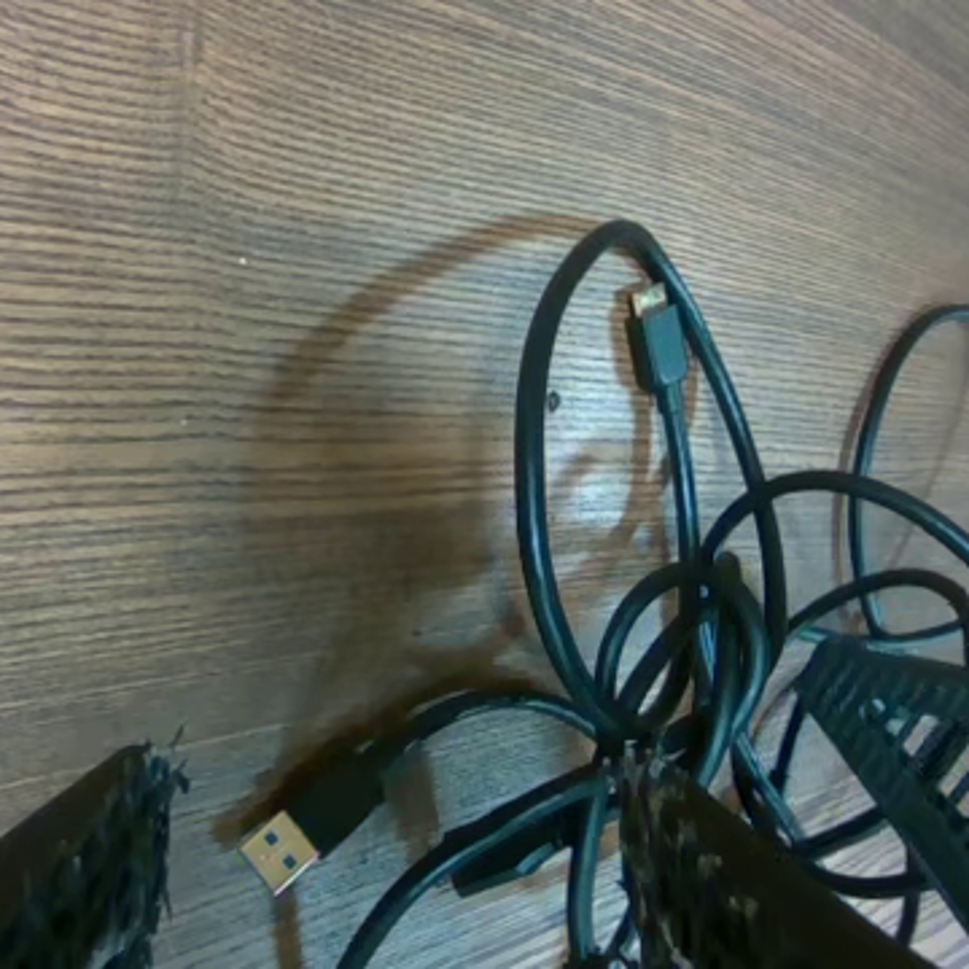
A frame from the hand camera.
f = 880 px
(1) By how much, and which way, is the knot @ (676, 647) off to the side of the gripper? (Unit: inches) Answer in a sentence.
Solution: I need to move sideways to line up with the knot @ (676, 647), and the move is 2.8 in right.
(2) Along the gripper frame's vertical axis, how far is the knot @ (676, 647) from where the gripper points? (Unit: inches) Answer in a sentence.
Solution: The TCP, moving up or down in the gripper frame to center on the knot @ (676, 647), needs to go 2.6 in down.
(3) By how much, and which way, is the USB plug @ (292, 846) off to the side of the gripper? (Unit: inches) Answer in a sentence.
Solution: I need to move sideways to line up with the USB plug @ (292, 846), and the move is 0.9 in left.
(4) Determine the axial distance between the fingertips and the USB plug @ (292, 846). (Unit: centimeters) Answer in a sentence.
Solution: Depth-wise, along the approach, the USB plug @ (292, 846) lies in front of the fingers by 6.1 cm.
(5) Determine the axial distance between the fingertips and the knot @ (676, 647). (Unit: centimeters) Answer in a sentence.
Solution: Depth-wise, along the approach, the knot @ (676, 647) lies in front of the fingers by 11.5 cm.
